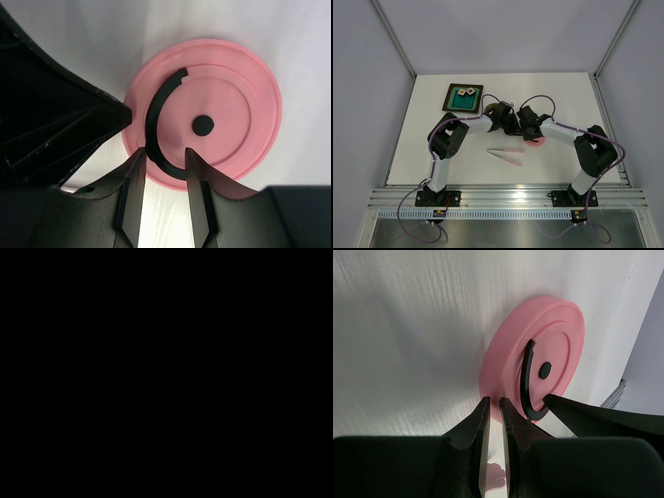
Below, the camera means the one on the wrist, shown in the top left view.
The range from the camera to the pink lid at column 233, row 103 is 16 cm.
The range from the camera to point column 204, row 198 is 7 cm.
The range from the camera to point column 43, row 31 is 14 cm.
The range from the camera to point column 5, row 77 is 7 cm.
